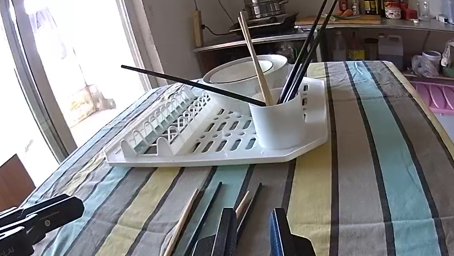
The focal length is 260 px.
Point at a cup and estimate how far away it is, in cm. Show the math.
Pixel: (279, 124)
Opposite edges: (255, 129), (304, 117)
Apparent size = √((304 − 255)² + (129 − 117)²) = 50 px
Physical size ≈ 6.3 cm
Depth = focal length × physical size / apparent size = 260 × 6.3 / 50 = 32.8 cm
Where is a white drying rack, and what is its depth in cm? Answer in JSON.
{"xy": [186, 130], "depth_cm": 41.8}
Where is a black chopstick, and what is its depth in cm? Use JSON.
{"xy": [249, 100], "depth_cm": 32.3}
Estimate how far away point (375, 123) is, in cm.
35.5
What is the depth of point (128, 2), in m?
1.11
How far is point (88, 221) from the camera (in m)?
0.30
